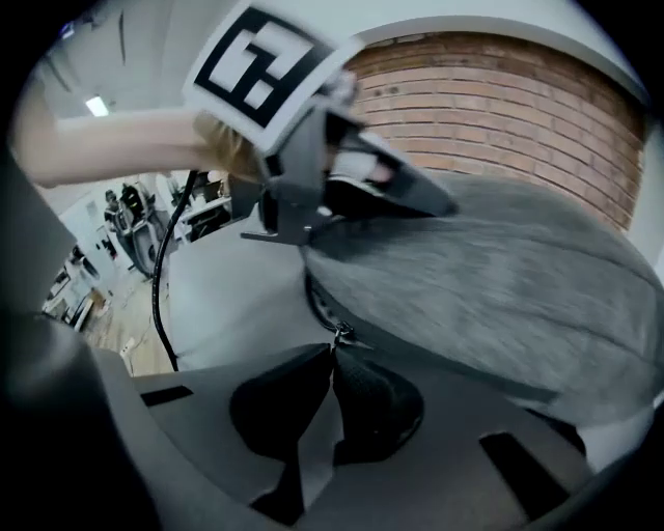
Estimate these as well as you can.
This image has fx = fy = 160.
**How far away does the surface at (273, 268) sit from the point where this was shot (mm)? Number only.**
251

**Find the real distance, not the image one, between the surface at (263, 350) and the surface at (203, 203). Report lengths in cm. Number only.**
193.8

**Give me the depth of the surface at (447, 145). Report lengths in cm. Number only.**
40.6

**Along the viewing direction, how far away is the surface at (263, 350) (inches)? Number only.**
5.7

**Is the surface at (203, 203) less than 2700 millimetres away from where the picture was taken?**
yes

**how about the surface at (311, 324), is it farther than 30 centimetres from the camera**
no

